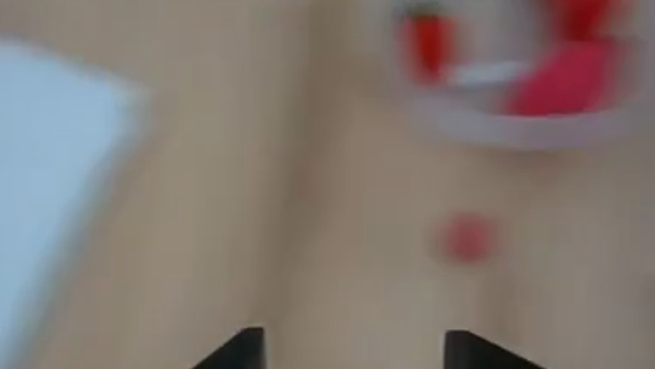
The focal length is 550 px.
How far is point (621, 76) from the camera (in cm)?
36.0
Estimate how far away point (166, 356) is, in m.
0.315
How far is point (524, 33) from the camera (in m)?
0.364
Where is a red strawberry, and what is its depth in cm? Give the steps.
Location: (428, 26)
Edges: (405, 45), (454, 45)
Size in the image = 454 - 405 = 49 px
Actual size: about 3.3 cm
Distance from the camera = focal length * actual size / size in the image = 550 * 3.3 / 49 = 37.0 cm
